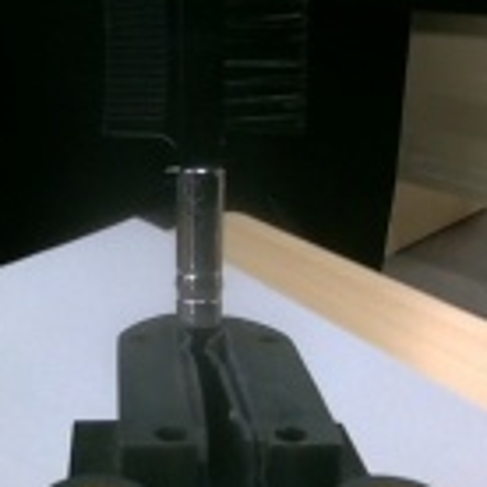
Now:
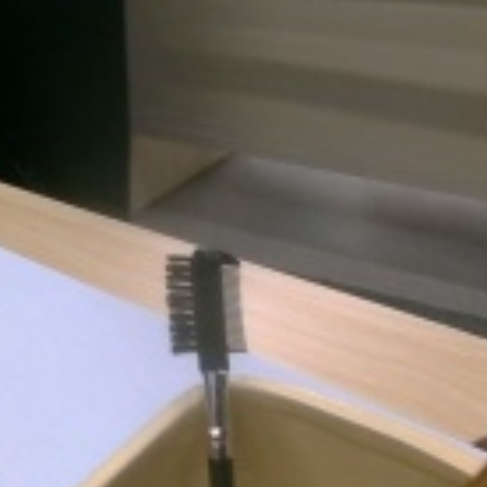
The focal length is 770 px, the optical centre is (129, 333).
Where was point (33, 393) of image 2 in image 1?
hidden
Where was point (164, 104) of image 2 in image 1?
[430, 151]
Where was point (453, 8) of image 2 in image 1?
out of view
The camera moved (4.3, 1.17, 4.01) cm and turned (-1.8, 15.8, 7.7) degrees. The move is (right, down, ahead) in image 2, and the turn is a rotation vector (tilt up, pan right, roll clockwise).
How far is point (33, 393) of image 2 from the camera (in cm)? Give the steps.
Match in image 1: hidden, so can't triangulate
Depth ≈ 37.2 cm
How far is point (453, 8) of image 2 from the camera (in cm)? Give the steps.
Match in image 1: out of view, so can't triangulate
Depth ≈ 126.3 cm
